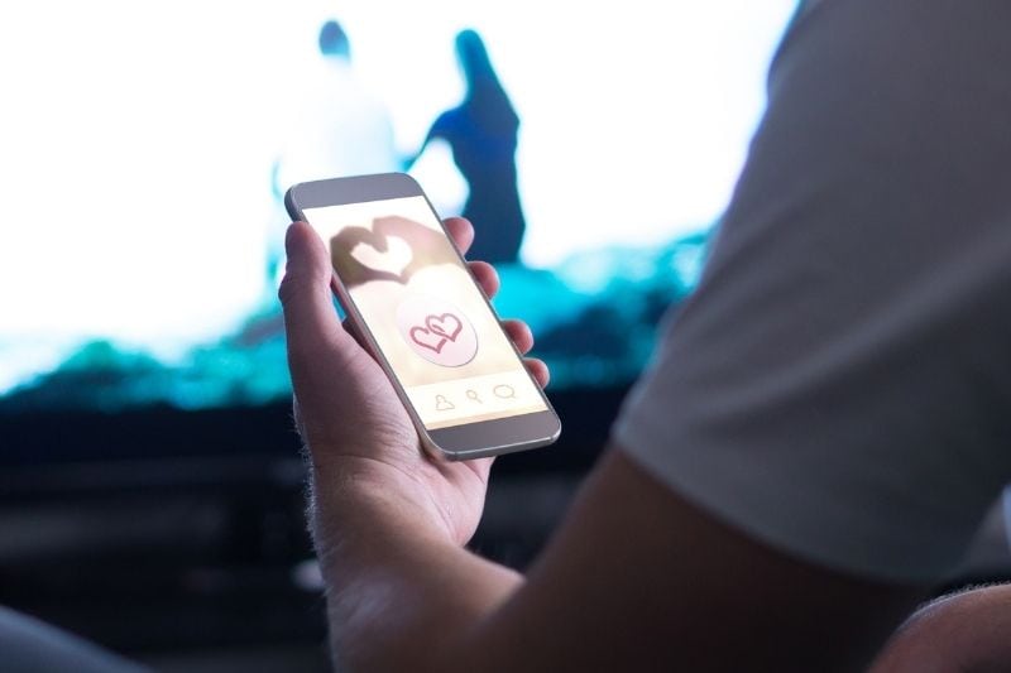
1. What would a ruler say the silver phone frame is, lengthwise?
Approximately 0.136 metres.
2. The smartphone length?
Approximately 0.129 metres.
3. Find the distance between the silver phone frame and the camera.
Approximately 0.900 metres.
